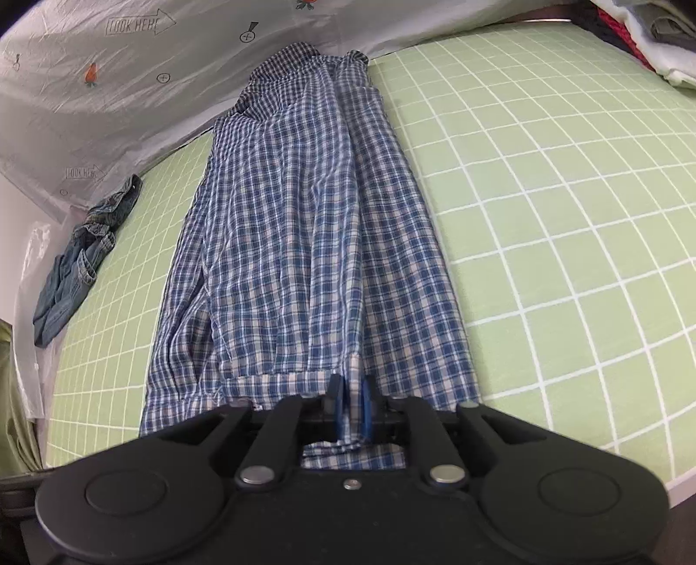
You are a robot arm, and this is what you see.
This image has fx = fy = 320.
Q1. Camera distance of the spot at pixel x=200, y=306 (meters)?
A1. Roughly 0.229 m.

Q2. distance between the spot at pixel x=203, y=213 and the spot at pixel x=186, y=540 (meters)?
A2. ~0.360 m

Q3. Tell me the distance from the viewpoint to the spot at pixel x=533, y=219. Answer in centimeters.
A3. Looks like 20.3 cm.

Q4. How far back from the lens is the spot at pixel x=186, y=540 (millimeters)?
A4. Maybe 35 mm.

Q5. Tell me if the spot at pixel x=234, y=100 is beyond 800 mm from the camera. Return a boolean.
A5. False

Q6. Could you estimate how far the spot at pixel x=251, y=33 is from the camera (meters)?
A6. Roughly 0.406 m.

